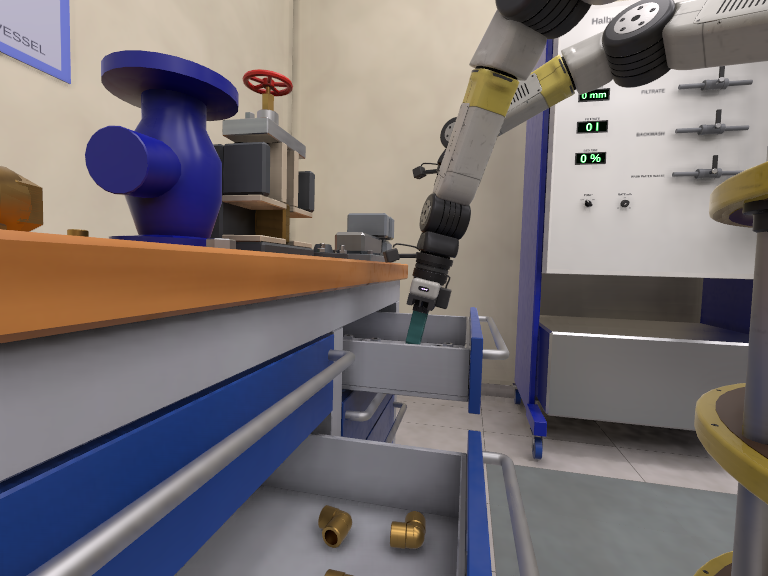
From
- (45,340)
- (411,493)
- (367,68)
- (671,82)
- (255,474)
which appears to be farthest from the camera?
(367,68)

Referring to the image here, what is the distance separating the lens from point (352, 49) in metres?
2.510

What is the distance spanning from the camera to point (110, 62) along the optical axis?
40.8 centimetres

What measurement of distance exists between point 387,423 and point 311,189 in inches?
24.88

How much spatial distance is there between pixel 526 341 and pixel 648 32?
1.527 m

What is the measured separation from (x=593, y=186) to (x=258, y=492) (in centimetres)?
166.0

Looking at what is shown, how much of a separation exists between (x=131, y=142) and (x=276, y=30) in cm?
253.5

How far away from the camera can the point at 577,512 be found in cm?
126.9

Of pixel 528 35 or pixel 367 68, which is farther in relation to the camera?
pixel 367 68

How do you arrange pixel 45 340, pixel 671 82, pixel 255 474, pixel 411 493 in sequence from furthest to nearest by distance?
pixel 671 82 → pixel 411 493 → pixel 255 474 → pixel 45 340

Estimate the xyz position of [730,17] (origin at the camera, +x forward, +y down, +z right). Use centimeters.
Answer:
(52.3, -37.6, 48.2)

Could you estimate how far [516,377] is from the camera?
224.3cm

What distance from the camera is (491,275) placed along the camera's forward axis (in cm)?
238.5

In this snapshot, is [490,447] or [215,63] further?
[215,63]

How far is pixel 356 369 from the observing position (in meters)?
0.639

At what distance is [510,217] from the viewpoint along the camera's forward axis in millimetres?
2343

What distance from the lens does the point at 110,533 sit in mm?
172

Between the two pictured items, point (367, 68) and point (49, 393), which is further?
point (367, 68)

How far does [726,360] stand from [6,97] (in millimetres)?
2553

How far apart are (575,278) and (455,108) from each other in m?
1.294

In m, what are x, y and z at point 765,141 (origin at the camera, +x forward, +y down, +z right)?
(1.454, -0.566, 1.474)

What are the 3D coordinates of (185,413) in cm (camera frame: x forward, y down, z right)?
(27.0, 9.0, -14.2)

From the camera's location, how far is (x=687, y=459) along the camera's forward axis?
1.655 metres
